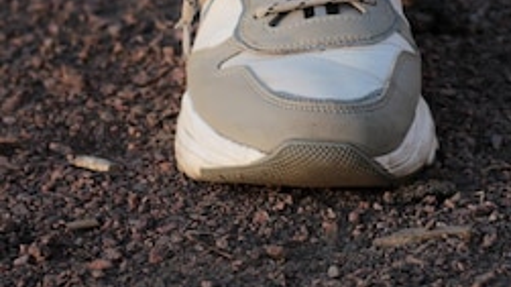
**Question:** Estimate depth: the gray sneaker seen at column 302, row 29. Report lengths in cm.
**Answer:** Its depth is about 115.4cm.

